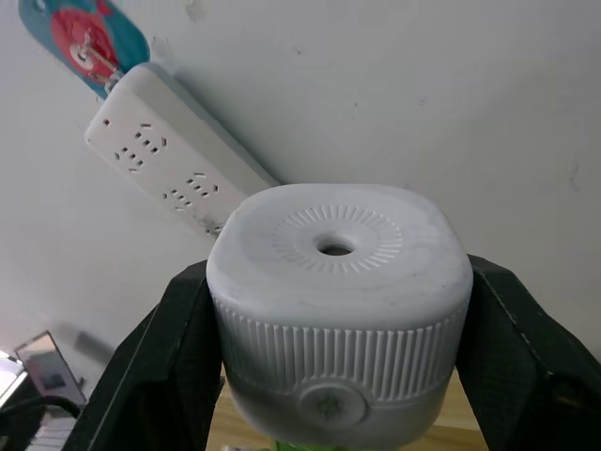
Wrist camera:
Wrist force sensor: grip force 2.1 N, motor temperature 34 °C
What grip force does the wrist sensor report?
The wrist sensor reports a grip force of 2.1 N.
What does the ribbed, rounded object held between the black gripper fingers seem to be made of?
It seems to be made of hard, pale plastic.
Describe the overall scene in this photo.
Black gripper fingers hold a pale, rounded device with a hole in its top and ribbed sides. Behind it is a scuffed white surface with a white power strip, and a blue and red item is at the upper left. Part of a wooden-looking surface and a bit of bright green show at the bottom.
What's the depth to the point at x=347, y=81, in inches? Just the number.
7.6
